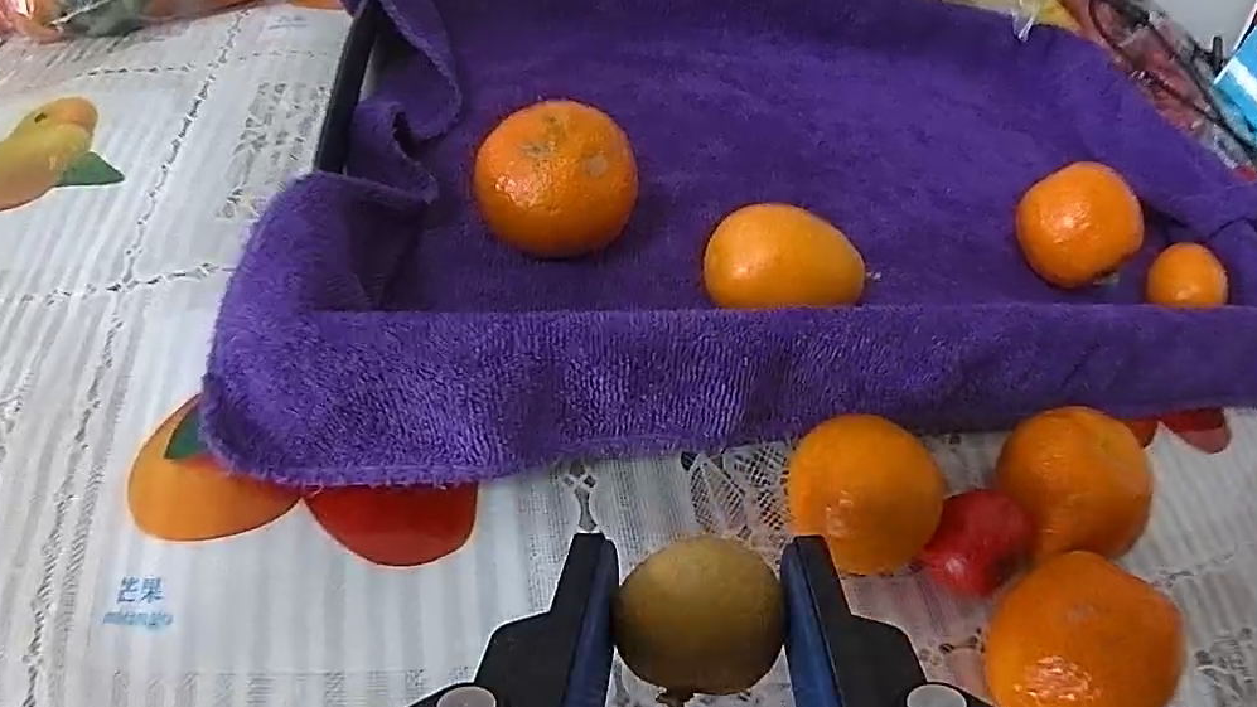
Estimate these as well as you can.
**Question:** To make 'the large mandarin at [556, 177] is ___ the camera than the small round greenish-brown fruit at [699, 615]' false, which would you put in the blank, farther from or closer to?
**Answer:** closer to

**Question:** Scanning the photo from left to right, which object comes up first: the small red fruit at [982, 555] or the small round greenish-brown fruit at [699, 615]?
**Answer:** the small round greenish-brown fruit

**Question:** Making a collage where they overlap and the real depth order is kept, which of the small red fruit at [982, 555] or the small round greenish-brown fruit at [699, 615] goes behind?
**Answer:** the small red fruit

**Question:** Looking at a see-through print of this image from behind, is the small red fruit at [982, 555] to the left or right of the large mandarin at [556, 177]?
**Answer:** left

